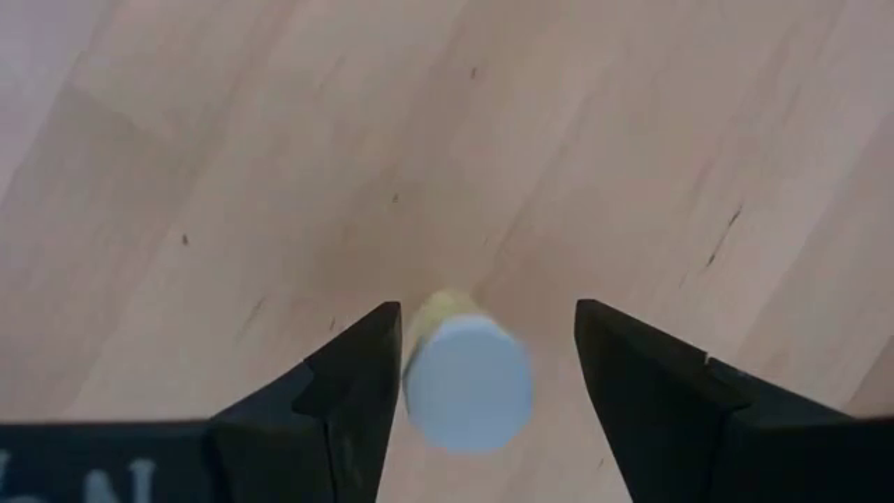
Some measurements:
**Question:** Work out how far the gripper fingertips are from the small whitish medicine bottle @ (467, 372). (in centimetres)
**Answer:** roughly 2 cm

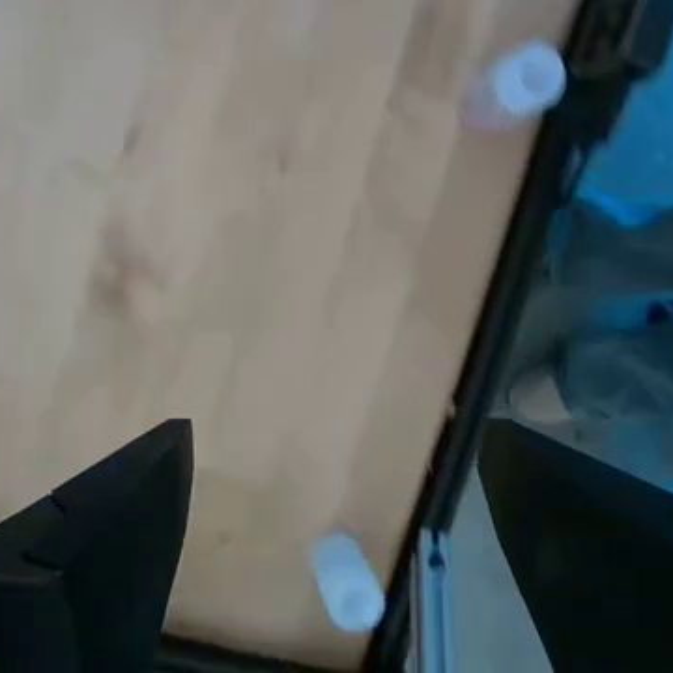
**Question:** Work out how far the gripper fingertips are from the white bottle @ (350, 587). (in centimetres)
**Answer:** roughly 25 cm

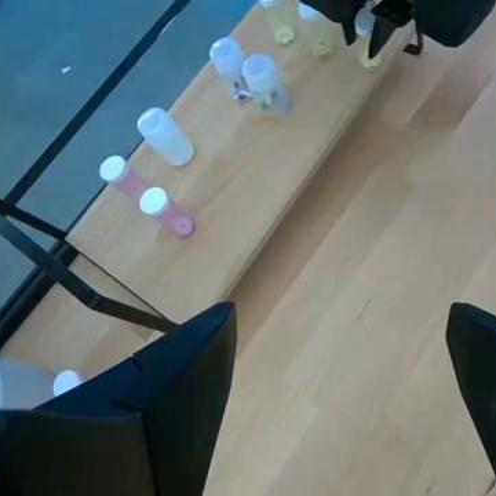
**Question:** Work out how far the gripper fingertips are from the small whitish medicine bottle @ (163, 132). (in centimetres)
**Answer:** roughly 38 cm

